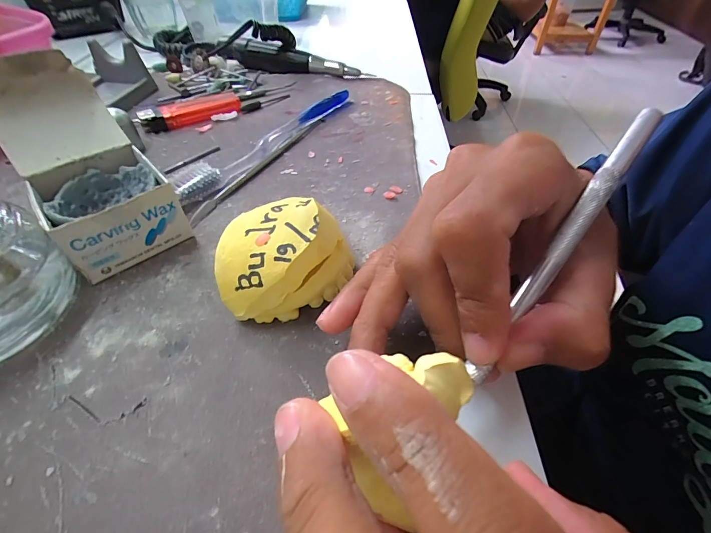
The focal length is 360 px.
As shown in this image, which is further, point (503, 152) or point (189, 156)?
point (189, 156)

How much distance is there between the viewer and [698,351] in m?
0.22

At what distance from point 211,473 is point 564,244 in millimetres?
142

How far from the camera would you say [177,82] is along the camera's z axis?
1.150ft

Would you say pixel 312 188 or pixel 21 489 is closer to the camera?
pixel 21 489

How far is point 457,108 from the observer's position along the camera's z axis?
4.278 feet

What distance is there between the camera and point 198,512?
0.11 metres

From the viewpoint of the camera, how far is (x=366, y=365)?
7.0 centimetres

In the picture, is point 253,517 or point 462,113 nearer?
point 253,517

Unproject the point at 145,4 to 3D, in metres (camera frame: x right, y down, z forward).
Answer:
(-0.262, -0.327, 0.448)

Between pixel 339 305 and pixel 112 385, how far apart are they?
96 millimetres

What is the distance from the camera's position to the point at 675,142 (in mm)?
257

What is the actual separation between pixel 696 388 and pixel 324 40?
889mm

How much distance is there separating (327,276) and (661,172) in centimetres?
27.0

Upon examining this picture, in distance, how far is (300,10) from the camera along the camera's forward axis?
542 millimetres

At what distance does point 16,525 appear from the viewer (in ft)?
0.36

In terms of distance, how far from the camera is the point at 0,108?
7.12 inches

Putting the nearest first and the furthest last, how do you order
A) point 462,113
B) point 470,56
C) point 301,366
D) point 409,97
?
point 301,366
point 409,97
point 470,56
point 462,113

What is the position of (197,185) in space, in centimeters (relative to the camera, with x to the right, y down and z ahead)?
(-9.6, -4.9, 21.9)

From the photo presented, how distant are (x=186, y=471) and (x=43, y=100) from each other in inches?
7.95

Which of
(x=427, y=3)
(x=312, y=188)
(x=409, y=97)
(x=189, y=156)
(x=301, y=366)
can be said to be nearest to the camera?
(x=301, y=366)

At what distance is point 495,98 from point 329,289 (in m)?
2.29

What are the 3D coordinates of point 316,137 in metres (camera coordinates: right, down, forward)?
(-0.030, -0.102, 0.281)
